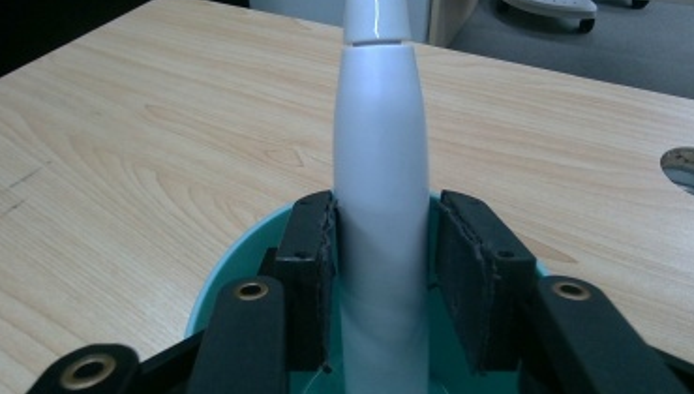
Q1. Answer this for the image: the spot at pixel (137, 29) closer to the camera than the spot at pixel (621, 207)?
A1. no

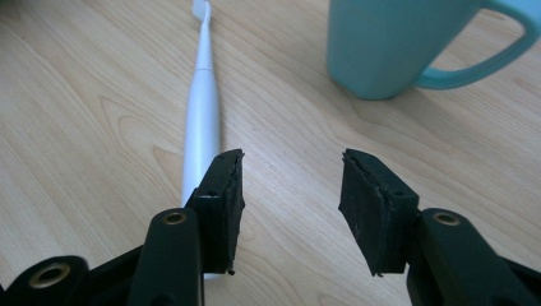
Q2. Answer this for the image: the spot at pixel (331, 256) closer to the camera than the spot at pixel (334, 92)?
A2. yes

